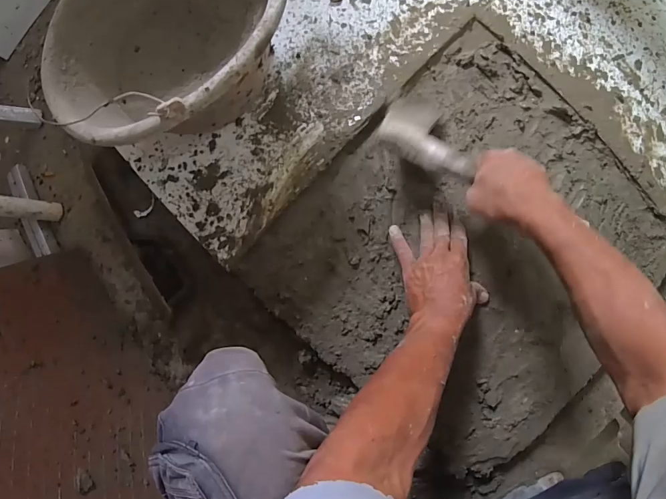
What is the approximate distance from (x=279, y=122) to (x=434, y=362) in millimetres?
357

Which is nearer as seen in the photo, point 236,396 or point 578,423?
point 236,396

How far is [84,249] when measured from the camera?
60.8 centimetres

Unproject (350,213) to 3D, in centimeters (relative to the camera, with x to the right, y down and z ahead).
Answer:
(2.2, -4.7, 53.8)

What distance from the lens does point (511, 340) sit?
0.52 metres

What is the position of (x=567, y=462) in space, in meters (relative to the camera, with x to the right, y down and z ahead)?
(0.401, 0.383, 0.564)

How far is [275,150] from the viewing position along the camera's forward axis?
20.74 inches

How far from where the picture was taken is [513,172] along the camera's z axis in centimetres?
38.7

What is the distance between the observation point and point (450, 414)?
0.54 metres

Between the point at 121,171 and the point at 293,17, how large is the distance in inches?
14.34

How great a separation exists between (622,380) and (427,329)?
204mm

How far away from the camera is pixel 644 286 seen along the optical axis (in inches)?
10.41

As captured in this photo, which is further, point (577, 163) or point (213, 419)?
point (577, 163)

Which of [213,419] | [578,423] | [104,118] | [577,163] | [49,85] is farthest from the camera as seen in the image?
[578,423]

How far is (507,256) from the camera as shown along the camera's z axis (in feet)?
1.70

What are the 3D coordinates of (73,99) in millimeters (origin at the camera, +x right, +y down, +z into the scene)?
(-294, -161, 370)

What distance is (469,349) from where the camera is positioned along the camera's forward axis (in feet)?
1.74

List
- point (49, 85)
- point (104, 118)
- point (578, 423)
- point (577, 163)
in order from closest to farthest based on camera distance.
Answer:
point (49, 85) < point (104, 118) < point (577, 163) < point (578, 423)

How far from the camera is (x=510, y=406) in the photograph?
528mm

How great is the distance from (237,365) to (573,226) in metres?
0.31

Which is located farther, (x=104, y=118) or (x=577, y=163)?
(x=577, y=163)

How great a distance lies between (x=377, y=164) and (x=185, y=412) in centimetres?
38.2

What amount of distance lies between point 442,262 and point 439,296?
0.04 metres
